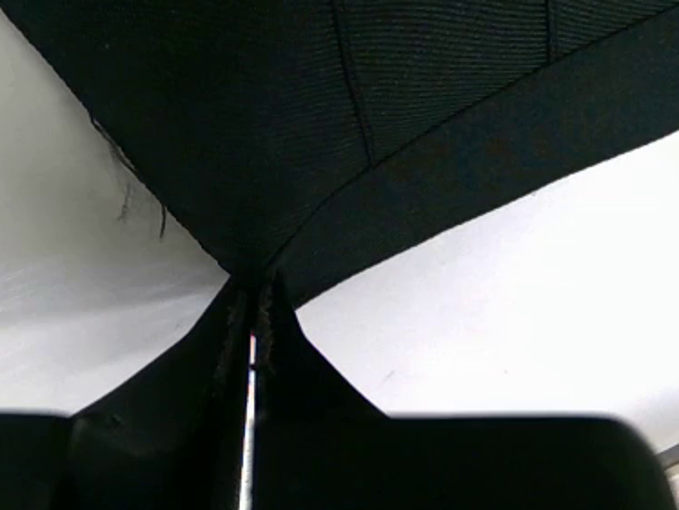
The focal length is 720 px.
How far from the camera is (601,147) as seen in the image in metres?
0.165

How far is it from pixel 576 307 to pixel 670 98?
83 millimetres

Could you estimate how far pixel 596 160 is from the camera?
0.548 feet

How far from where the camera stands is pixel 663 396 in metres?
0.317

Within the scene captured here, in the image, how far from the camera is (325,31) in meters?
0.114

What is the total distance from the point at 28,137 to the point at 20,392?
6.5 cm

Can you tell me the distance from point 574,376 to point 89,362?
177 millimetres

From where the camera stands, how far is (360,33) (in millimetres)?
117

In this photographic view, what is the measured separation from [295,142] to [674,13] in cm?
8.0

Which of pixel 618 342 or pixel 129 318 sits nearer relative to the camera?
pixel 129 318

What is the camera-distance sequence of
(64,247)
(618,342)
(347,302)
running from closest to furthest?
(64,247) < (347,302) < (618,342)

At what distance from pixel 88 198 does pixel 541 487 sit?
0.106 m

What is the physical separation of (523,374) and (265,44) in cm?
16.9

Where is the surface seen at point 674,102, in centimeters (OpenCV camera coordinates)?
(7.5, -3.4, 16.4)

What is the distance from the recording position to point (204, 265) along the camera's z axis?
0.146 metres

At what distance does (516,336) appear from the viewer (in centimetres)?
22.4

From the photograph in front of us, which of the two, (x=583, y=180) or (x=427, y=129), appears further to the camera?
(x=583, y=180)

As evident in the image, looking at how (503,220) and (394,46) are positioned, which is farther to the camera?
(503,220)

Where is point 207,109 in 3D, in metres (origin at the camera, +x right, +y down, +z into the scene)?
(-0.022, -0.024, 0.116)

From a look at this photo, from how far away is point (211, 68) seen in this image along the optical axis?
0.111 metres

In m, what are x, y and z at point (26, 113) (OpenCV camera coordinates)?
(-0.049, -0.022, 0.106)

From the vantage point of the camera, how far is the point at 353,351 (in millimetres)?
191

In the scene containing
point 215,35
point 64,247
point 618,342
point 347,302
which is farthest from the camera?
point 618,342
